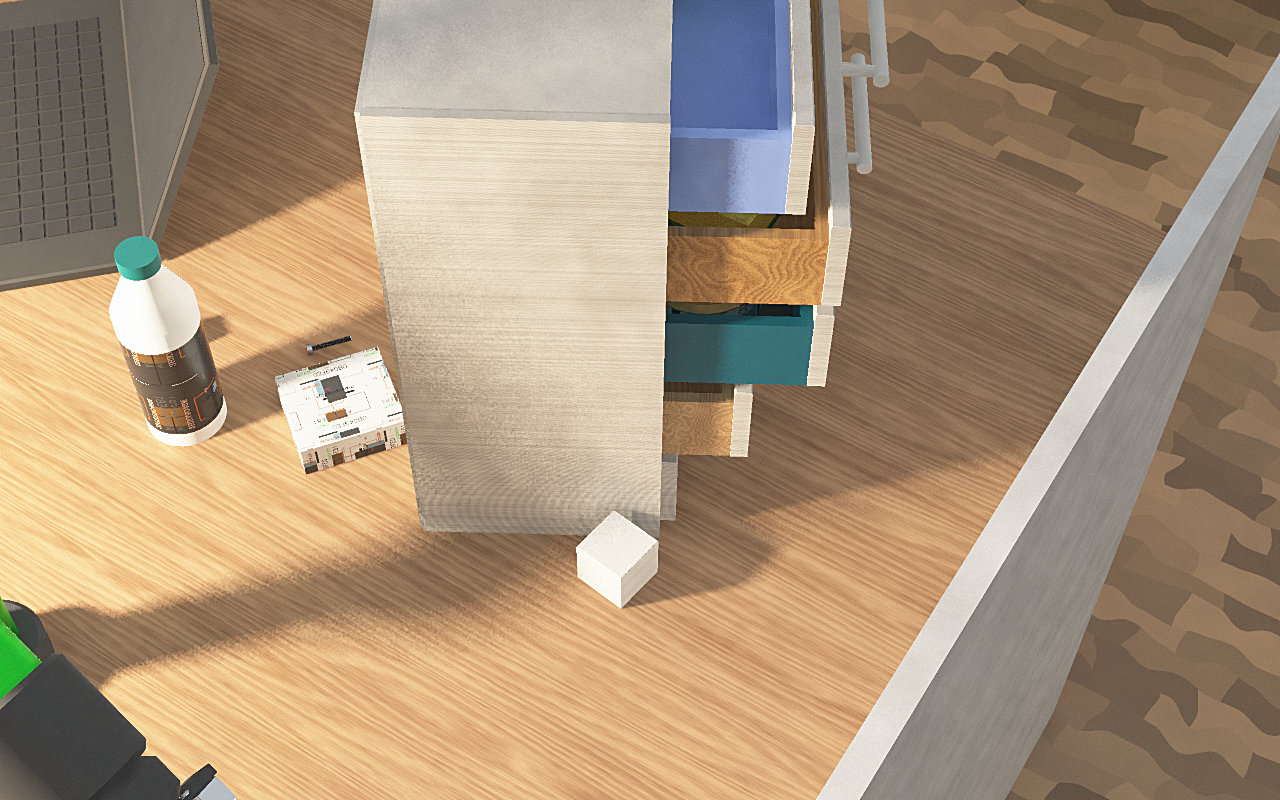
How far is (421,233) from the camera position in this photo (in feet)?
3.607

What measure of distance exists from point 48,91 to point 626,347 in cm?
71.3

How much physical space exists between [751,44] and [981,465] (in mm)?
398

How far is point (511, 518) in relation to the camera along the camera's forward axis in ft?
4.399

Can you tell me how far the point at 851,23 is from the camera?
2.909 m

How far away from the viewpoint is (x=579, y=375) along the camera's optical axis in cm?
120.4

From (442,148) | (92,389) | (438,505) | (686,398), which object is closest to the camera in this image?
(442,148)

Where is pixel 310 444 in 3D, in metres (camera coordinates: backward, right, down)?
(-1.367, -0.244, 0.033)

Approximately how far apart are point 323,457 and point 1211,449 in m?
1.426

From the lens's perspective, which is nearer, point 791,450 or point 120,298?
point 120,298

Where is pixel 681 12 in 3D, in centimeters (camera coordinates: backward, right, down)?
(-119.7, 2.7, -25.1)

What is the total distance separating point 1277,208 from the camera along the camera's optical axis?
2673 mm

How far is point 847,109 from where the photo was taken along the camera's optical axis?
5.345 feet

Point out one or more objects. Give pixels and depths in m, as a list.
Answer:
- box (342,410): 1.386 m
- bolt (326,344): 1.456 m

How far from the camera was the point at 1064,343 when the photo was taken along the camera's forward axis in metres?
1.469

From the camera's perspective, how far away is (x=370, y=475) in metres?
1.387

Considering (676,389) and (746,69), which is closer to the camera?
(746,69)

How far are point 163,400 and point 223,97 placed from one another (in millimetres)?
385
